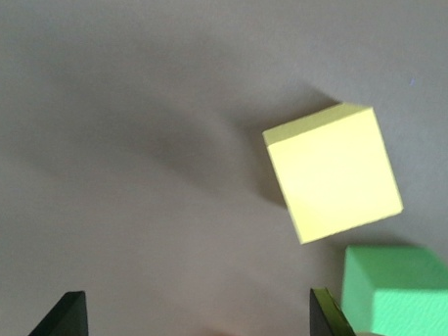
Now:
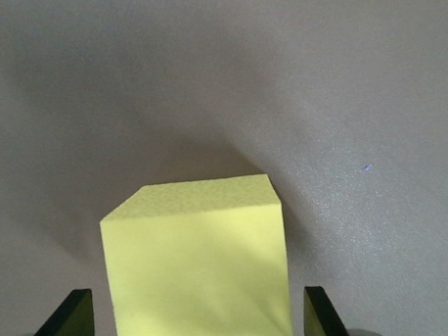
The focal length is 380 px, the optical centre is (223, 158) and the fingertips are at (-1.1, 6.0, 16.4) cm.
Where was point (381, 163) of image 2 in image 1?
[422, 77]
